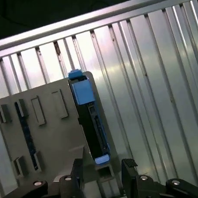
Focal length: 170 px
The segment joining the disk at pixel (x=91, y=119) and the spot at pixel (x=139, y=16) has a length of 28 centimetres.
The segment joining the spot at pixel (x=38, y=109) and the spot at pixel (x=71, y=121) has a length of 7 centimetres.
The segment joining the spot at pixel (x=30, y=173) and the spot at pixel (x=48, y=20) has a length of 111 centimetres.
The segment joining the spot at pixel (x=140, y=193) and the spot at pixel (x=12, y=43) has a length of 37 centimetres.
